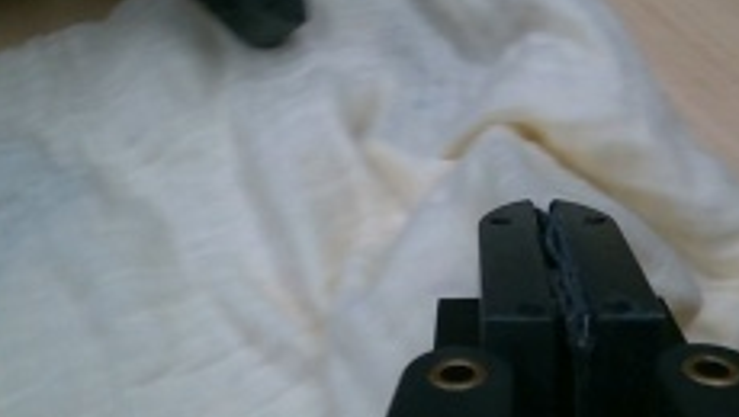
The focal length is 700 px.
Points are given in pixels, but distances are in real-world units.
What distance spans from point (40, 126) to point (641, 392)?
0.218 meters

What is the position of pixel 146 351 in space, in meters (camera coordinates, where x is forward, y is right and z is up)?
(0.185, -0.054, -0.036)

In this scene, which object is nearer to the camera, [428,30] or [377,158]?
[377,158]

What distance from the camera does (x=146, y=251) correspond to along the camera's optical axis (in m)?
0.202

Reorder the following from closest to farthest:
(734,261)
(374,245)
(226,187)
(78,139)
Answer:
(734,261) → (374,245) → (226,187) → (78,139)

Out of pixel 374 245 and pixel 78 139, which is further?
pixel 78 139

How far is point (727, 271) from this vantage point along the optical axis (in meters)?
0.162

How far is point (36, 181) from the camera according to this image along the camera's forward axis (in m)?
0.226

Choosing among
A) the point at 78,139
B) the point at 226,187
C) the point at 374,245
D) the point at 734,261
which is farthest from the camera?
the point at 78,139

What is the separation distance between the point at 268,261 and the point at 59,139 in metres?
0.088

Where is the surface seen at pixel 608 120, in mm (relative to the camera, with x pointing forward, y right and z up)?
(166, 59, 22)

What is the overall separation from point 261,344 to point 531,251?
106 millimetres

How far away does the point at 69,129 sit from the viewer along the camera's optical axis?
0.236 metres

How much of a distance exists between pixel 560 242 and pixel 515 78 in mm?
103

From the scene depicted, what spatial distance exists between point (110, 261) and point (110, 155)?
0.039 m

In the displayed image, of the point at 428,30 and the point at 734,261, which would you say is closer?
the point at 734,261

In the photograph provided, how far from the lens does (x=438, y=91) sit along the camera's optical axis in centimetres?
21.3

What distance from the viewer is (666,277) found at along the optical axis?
0.506ft

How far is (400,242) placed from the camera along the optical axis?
7.01 inches

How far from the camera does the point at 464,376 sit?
2.76 inches

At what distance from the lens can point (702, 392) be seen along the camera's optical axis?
61 millimetres

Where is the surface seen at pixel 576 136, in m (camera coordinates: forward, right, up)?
(0.168, 0.052, 0.018)
